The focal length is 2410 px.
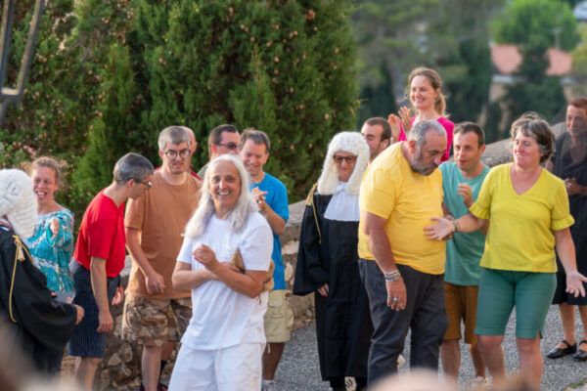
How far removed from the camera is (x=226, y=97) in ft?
77.3

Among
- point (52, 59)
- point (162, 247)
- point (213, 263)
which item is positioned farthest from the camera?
point (52, 59)

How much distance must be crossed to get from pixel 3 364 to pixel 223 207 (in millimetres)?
6830

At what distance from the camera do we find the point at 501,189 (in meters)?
13.2

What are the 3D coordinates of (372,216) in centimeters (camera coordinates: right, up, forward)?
(41, -11, 1255)

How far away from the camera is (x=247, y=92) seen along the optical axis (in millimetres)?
22844

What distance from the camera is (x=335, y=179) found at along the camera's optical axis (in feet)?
47.9

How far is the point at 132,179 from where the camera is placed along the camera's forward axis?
13.4m

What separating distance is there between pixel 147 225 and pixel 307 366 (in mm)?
2557

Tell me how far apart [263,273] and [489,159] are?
1120 cm

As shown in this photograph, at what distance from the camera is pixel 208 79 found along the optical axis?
910 inches

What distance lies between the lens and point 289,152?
23.5 metres

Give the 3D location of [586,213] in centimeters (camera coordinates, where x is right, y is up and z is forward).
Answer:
(200, -12, 1645)

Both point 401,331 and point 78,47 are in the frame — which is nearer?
point 401,331

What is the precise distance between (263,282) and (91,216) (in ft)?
6.30

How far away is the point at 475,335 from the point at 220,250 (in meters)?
2.91

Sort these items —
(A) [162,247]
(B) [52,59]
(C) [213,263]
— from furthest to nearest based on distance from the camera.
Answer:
(B) [52,59], (A) [162,247], (C) [213,263]

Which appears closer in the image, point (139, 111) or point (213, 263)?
point (213, 263)

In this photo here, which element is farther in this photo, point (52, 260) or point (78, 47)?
point (78, 47)

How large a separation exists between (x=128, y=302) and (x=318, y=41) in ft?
32.5

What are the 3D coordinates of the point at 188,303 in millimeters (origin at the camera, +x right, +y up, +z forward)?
(-623, -640, 14281)

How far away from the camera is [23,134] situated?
20312 millimetres

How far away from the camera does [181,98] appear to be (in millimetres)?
23500
